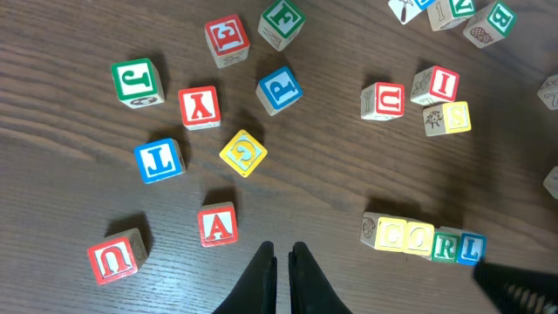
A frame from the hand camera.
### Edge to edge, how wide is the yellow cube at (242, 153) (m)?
Approximately 0.030 metres.

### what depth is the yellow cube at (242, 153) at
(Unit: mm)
Approximately 237 millimetres.

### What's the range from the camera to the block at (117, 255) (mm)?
Approximately 217 millimetres.

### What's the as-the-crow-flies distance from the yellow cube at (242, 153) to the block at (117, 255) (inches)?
Approximately 4.9 inches.

